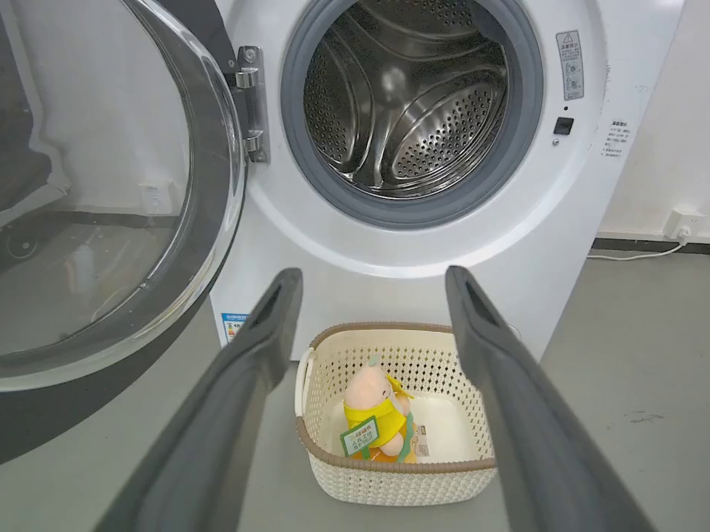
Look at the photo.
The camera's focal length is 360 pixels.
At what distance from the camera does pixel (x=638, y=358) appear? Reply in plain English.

Pixel (x=638, y=358) sits 29.8in from the camera.

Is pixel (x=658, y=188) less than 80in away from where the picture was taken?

Yep

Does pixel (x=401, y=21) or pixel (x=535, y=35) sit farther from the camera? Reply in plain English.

For pixel (x=401, y=21) versus pixel (x=535, y=35), the deeper object is pixel (x=401, y=21).

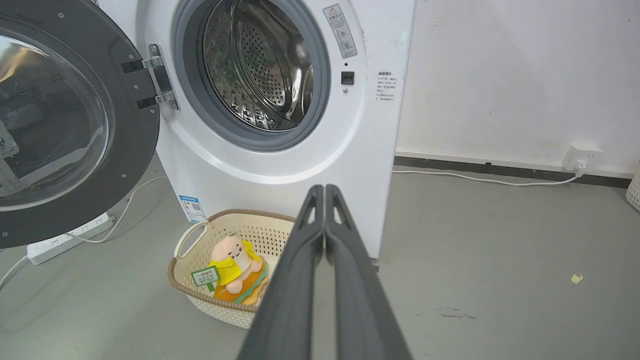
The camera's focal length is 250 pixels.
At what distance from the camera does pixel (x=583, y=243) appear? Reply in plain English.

Pixel (x=583, y=243) sits 27.0in from the camera.

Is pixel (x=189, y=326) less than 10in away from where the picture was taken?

Nope

